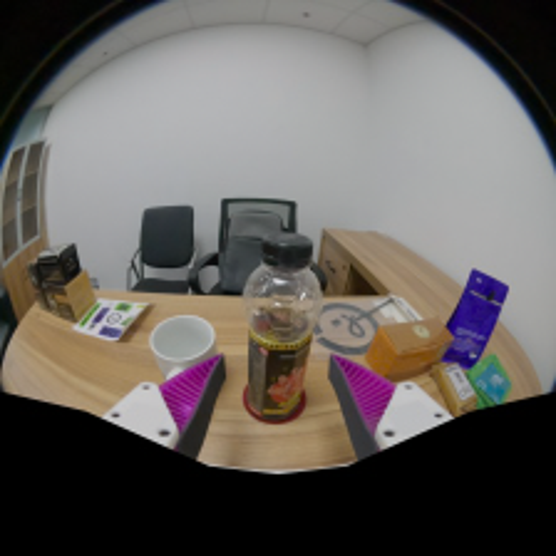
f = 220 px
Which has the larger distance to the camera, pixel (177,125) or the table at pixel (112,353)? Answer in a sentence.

Comparing the table at pixel (112,353) and pixel (177,125), the more distant object is pixel (177,125).

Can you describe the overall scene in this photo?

A fisheye view shows a wooden desk in an office with plain white walls. A bottle, a white mug, and various boxes and packets sit on the desk, with two purple-lined gripper fingers reaching in from below. Dark chairs stand on the far side of the desk.

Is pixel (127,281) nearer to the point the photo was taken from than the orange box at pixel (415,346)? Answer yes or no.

no

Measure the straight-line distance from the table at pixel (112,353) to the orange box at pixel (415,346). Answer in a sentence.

A straight line from the table at pixel (112,353) to the orange box at pixel (415,346) would be 514mm long.

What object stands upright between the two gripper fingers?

A bottle with a black cap

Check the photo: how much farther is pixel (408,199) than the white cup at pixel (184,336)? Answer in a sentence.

The front-to-back separation from the white cup at pixel (184,336) back to pixel (408,199) is 779mm.

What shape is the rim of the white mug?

Round

